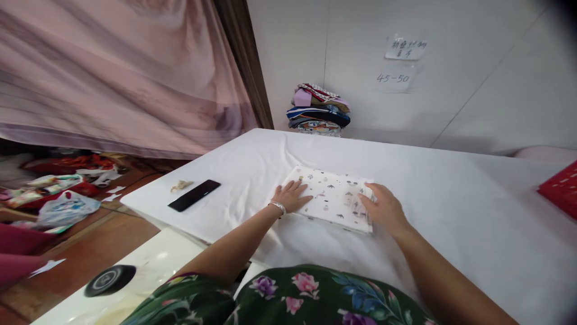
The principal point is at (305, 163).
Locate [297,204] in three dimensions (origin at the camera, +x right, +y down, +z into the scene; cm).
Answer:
(-2.4, 15.7, 40.3)

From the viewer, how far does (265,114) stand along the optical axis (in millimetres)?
1651

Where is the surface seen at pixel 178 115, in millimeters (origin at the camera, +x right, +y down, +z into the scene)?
(-863, -426, 945)

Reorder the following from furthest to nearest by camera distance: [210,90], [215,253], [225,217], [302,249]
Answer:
1. [210,90]
2. [225,217]
3. [302,249]
4. [215,253]

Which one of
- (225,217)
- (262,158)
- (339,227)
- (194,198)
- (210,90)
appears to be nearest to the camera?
(339,227)

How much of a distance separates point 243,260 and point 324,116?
1001mm

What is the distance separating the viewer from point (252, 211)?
440 mm

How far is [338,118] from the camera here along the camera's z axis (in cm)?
97.7

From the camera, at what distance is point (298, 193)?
439 mm

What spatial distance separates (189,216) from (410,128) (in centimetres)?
157.8

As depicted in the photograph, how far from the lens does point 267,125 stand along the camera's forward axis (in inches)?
72.43

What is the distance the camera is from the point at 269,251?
0.345 meters

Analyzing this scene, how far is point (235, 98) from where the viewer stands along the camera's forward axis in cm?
137.2

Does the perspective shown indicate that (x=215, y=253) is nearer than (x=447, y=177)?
Yes

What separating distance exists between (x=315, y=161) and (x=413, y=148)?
53.0cm

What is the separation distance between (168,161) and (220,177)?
5.058 feet

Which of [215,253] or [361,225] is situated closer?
[215,253]

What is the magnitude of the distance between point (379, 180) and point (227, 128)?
1.464 metres

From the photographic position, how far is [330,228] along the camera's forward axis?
1.256 feet

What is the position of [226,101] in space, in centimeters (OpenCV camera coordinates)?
(-73.4, -76.1, 129.8)

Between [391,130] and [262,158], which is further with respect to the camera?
[391,130]

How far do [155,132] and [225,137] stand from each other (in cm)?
54.5

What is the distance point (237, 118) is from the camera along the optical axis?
143.3 centimetres
